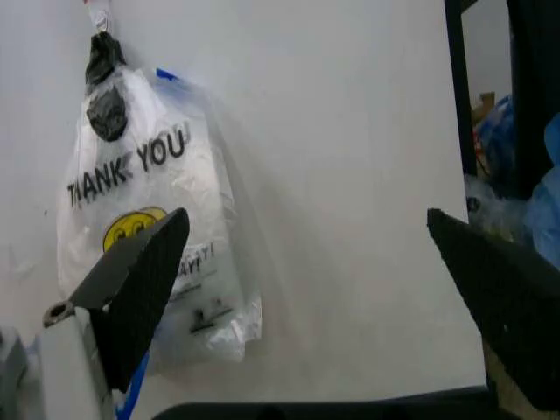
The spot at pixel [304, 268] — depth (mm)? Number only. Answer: 482
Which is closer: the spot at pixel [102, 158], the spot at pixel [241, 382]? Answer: spot at pixel [102, 158]
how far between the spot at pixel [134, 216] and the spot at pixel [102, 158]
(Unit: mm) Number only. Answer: 87
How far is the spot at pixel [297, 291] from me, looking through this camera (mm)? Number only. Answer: 490
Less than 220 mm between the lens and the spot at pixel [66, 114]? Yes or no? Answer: No.
